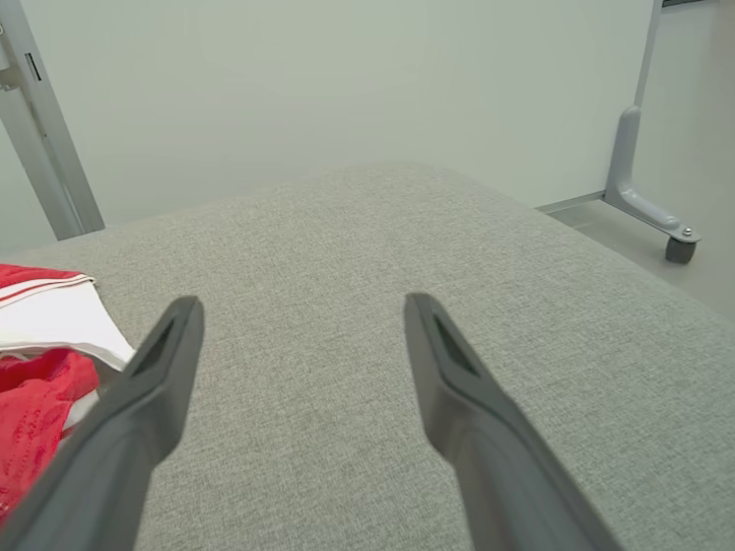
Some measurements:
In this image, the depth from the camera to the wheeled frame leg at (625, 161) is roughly 105.7 cm.
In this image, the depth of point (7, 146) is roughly 60.9 cm.
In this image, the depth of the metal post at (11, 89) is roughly 58.4 cm.
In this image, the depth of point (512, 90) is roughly 89.6 cm.
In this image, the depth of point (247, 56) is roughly 69.2 cm.
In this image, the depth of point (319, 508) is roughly 21.0 cm.
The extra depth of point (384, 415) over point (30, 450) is 5.8 cm.
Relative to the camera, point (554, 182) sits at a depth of 103.9 cm.
